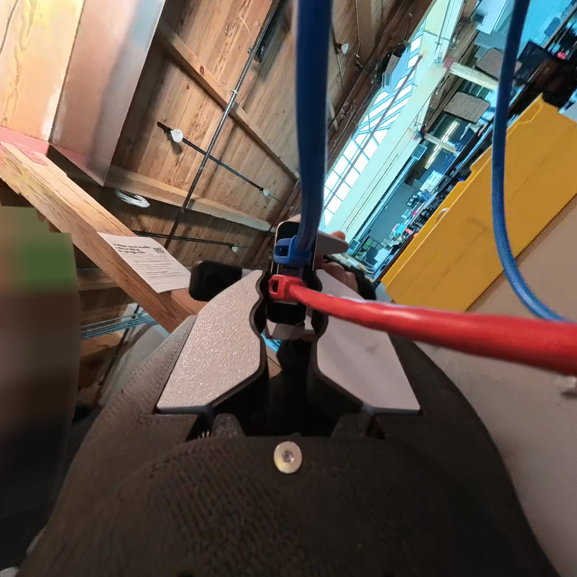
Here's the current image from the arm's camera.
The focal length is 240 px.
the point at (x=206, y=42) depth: 94 in
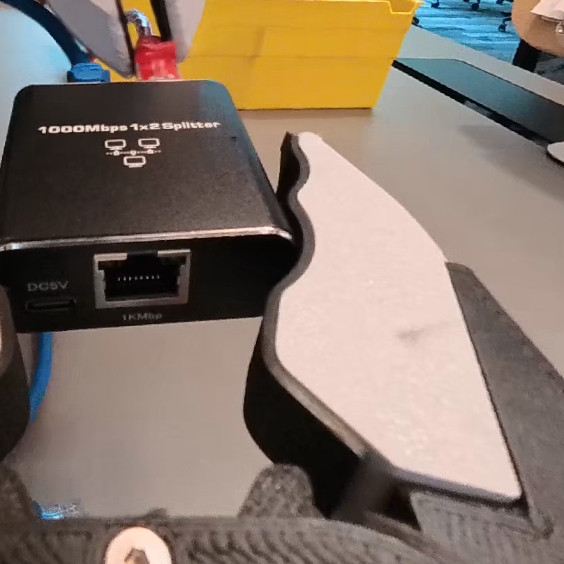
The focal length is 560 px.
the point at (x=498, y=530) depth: 3 in
